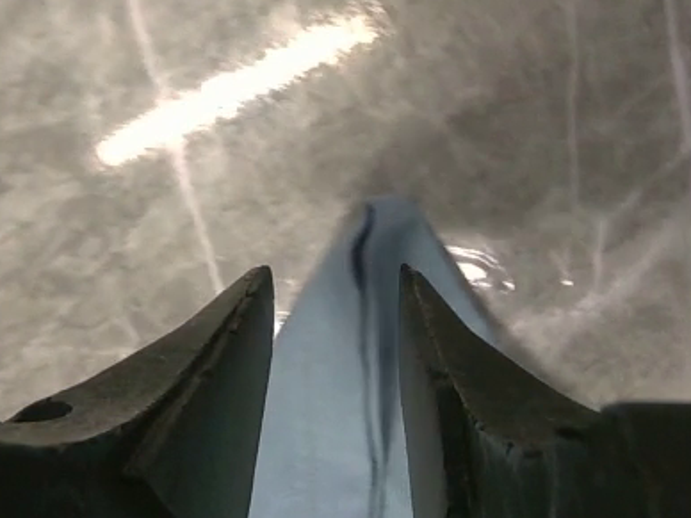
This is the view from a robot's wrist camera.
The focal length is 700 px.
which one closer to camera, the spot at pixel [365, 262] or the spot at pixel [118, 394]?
The spot at pixel [118, 394].

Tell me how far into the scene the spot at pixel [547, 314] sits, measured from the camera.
Approximately 16.9 cm.

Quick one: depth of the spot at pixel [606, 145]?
Approximately 14.7 cm.

